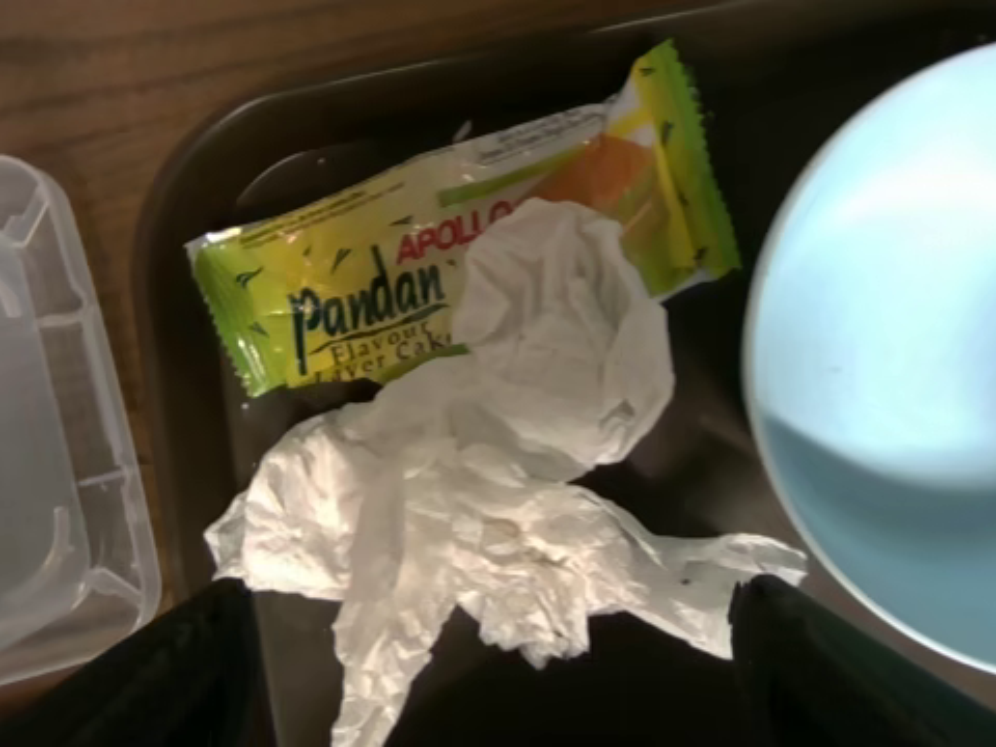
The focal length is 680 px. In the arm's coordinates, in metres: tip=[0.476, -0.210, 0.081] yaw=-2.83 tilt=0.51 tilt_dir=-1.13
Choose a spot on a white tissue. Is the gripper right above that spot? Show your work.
White tissue: at (409, 515)
Going straight down, the gripper lands at: (502, 543)
Gap right in the picture ≈ -0.019 m
Gap up in the picture ≈ 0.005 m
Picture right, in the arm's axes = (cos(yaw), sin(yaw)) = (cos(-2.83), sin(-2.83)) = (-0.952, -0.307)
Picture up, in the arm's axes = (-sin(yaw), cos(yaw)) = (0.307, -0.952)
Move = gap right × picture right + gap up × picture up = -0.019 × (-0.952, -0.307) + 0.005 × (0.307, -0.952) = (0.020, 0.001) m
Goal = tip + move = (0.476, -0.210) + (0.020, 0.001) = (0.496, -0.209) m
Distance to move = √(0.020² + 0.001²) = 0.02002 m
Lined up (within 0.02 m)? 0.02002 ≥ 0.02, so no
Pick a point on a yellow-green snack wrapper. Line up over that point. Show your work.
Yellow-green snack wrapper: at (330, 281)
Going straight down, the gripper lands at: (502, 543)
Gap right in the picture ≈ -0.045 m
Gap up in the picture ≈ 0.061 m
Picture right, in the arm's axes = (cos(yaw), sin(yaw)) = (cos(-2.83), sin(-2.83)) = (-0.952, -0.307)
Picture up, in the arm's axes = (-sin(yaw), cos(yaw)) = (0.307, -0.952)
Move = gap right × picture right + gap up × picture up = -0.045 × (-0.952, -0.307) + 0.061 × (0.307, -0.952) = (0.062, -0.044) m
Goal = tip + move = (0.476, -0.210) + (0.062, -0.044) = (0.538, -0.254) m
Distance to move = √(0.062² + (-0.044)²) = 0.076 m
Lined up to begin with (within 0.02 m)? 0.076 ≥ 0.02, so no
